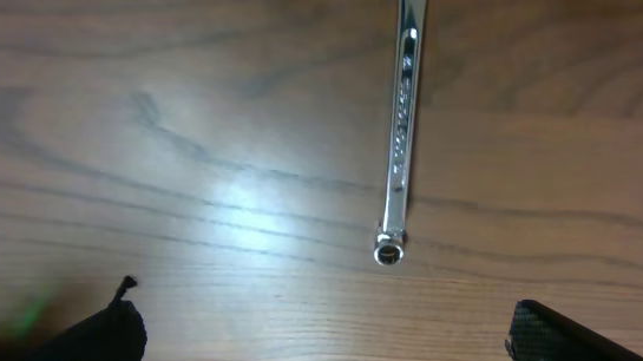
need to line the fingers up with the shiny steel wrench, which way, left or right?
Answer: right
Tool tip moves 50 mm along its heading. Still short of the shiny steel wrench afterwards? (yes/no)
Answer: yes
